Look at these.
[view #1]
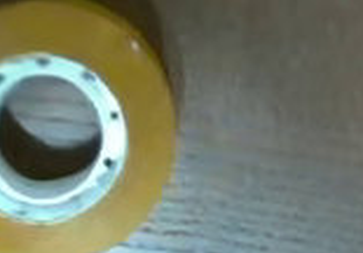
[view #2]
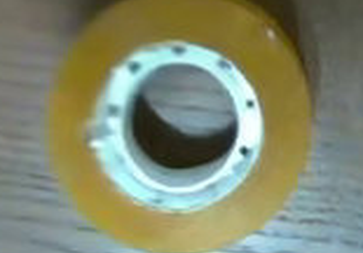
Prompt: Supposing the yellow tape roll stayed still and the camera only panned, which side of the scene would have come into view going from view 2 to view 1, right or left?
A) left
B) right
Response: B

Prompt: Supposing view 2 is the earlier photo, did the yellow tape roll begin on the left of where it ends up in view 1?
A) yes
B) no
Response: B

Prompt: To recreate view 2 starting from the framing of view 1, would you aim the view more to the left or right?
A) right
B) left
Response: B

